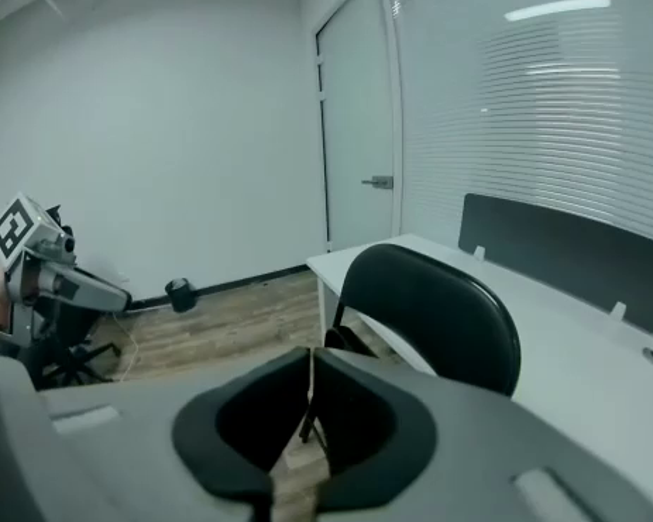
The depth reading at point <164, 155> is 1.35 m.
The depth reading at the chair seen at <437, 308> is 0.35 m.
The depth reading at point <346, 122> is 1.36 m.
